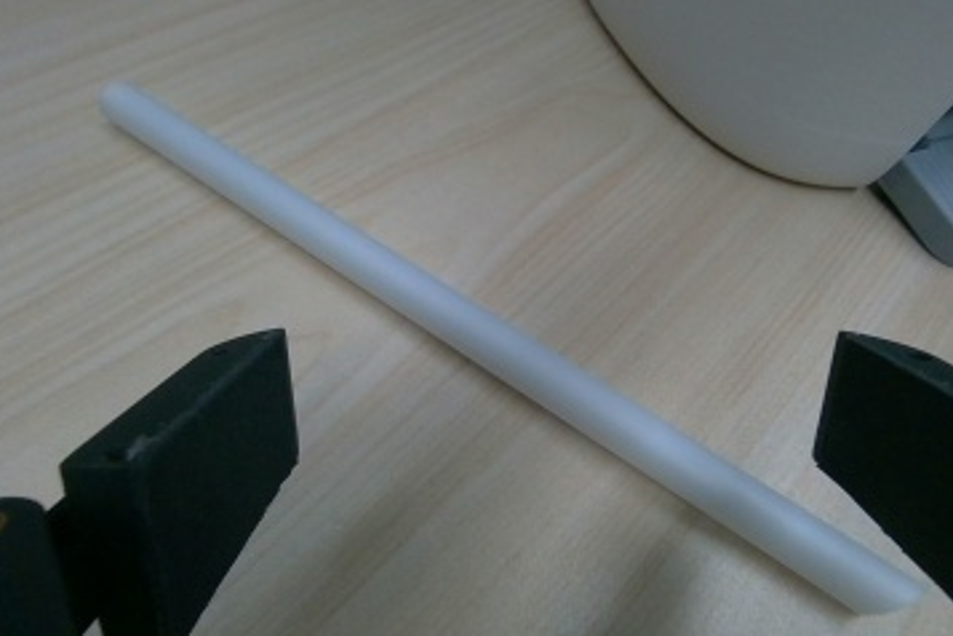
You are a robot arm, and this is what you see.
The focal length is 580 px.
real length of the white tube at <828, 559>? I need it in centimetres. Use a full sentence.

The longest measurement of the white tube at <828, 559> is around 23.1cm.

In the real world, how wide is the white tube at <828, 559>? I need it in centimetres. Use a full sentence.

To grasp the white tube at <828, 559>, the gripper must open about 1.1cm.

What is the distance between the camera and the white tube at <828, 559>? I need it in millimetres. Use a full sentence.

The camera is separated from the white tube at <828, 559> by 113mm.

